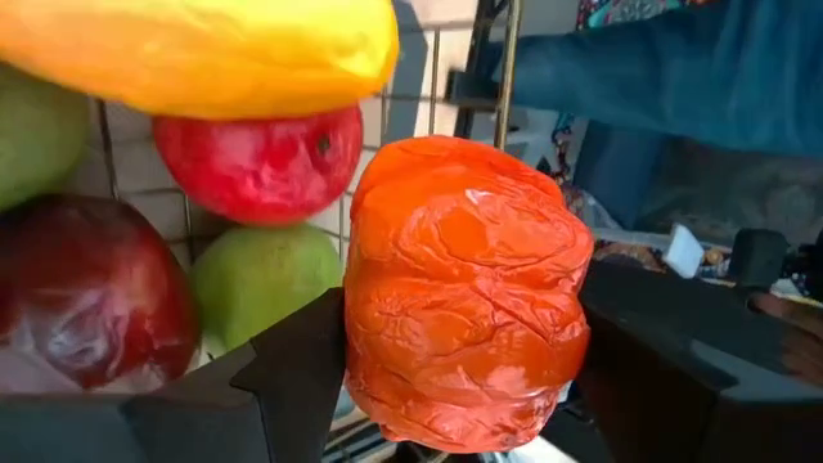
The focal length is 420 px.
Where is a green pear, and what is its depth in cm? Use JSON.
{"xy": [264, 278], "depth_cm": 16.5}
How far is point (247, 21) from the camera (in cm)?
9.3
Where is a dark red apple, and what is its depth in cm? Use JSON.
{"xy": [84, 302], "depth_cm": 12.0}
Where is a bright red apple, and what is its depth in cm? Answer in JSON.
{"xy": [259, 162], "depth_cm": 15.0}
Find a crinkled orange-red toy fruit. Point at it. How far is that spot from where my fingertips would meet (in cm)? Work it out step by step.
Where the fingertips would meet: pixel (453, 308), depth ≈ 11.0 cm
Crinkled orange-red toy fruit: pixel (466, 290), depth ≈ 8.2 cm
Ahead = object depth − fingertip depth = 8.2 − 11.0 = -2.8 cm
Right of the fingertips ≈ 0.0 cm
Down from the fingertips ≈ -0.8 cm
Total distance = √(ahead² + right² + down²) = √((-2.8)² + 0.0² + (-0.8)²) = 2.9 cm
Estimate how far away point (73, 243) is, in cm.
12.6
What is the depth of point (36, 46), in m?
0.09
